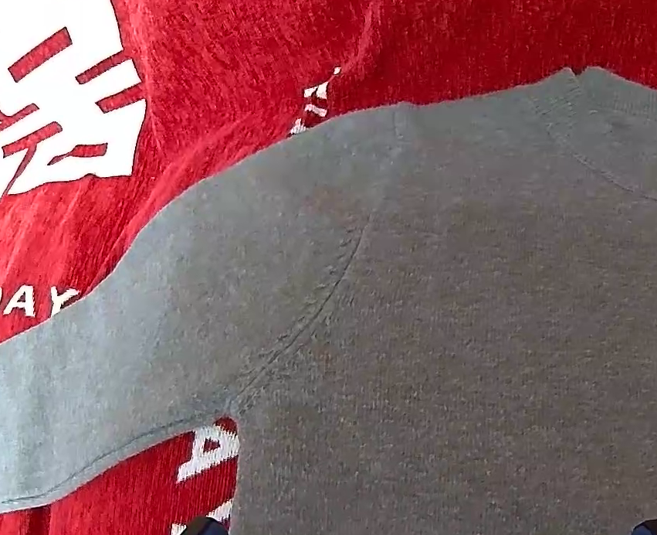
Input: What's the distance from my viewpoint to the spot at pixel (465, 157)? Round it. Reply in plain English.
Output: I'd estimate 23 centimetres.
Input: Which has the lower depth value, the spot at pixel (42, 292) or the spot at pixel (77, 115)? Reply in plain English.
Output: It looks like the spot at pixel (42, 292) is nearer.
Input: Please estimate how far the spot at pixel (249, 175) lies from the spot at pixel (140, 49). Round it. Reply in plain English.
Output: They're about 19 centimetres apart.
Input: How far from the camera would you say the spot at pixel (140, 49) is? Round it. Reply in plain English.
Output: Approximately 34 centimetres.
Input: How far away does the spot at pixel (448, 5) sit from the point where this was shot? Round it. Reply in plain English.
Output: It's roughly 23 centimetres from the lens.
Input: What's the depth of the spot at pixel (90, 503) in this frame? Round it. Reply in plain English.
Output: The camera is 23 centimetres from the spot at pixel (90, 503).
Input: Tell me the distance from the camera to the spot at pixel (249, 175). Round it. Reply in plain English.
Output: I'd estimate 26 centimetres.
